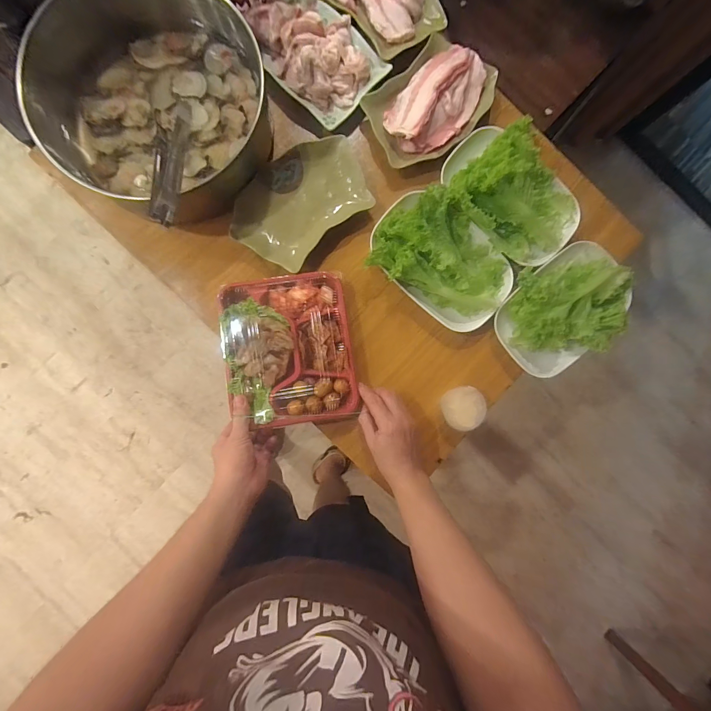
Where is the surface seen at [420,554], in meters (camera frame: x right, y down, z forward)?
(0.076, 0.233, 0.393)

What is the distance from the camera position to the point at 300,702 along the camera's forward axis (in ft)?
0.739

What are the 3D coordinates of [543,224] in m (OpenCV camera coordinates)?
(0.285, -0.199, 0.510)

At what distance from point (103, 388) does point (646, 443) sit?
6.950ft

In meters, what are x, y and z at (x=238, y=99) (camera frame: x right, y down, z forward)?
(-0.177, -0.386, 0.507)

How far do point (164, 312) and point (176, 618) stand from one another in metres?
1.191

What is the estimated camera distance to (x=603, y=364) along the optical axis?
1.245m

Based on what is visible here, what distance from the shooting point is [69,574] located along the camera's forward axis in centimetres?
122.7

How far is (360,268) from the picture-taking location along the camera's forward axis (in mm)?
539

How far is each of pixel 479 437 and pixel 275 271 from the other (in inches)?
41.47

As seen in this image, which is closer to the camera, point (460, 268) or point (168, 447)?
point (460, 268)

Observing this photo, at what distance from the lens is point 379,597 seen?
0.381 meters

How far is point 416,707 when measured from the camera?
0.207 metres

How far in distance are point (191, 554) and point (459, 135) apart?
0.664 m

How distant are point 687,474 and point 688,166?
1207 millimetres

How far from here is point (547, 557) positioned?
51.20 inches

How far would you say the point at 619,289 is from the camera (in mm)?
514

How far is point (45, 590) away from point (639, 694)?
2248 mm

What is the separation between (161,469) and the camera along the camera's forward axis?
1267 millimetres

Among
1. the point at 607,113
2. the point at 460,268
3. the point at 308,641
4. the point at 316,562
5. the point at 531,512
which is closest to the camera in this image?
the point at 308,641

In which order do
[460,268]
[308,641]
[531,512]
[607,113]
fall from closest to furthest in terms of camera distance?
1. [308,641]
2. [460,268]
3. [607,113]
4. [531,512]

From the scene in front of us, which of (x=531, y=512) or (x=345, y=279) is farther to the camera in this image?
(x=531, y=512)
